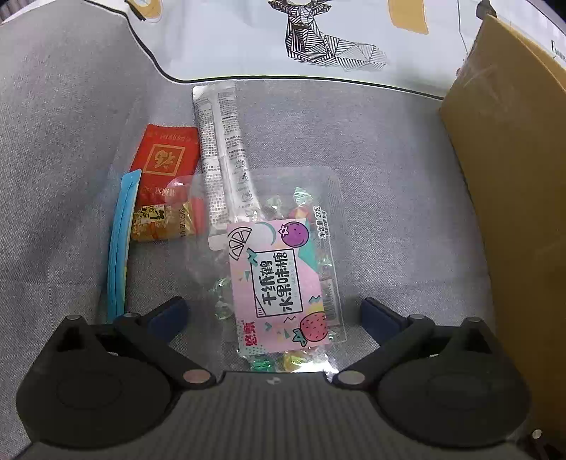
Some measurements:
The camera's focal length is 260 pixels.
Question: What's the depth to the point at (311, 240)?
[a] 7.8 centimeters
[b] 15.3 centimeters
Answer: b

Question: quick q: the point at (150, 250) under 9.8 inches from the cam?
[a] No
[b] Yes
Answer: b

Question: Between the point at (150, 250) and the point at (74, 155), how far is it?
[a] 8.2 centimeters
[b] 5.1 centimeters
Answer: a

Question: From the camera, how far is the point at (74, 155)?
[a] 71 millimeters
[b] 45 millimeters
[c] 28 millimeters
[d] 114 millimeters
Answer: d

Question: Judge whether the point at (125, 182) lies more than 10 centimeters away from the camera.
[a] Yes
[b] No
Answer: a

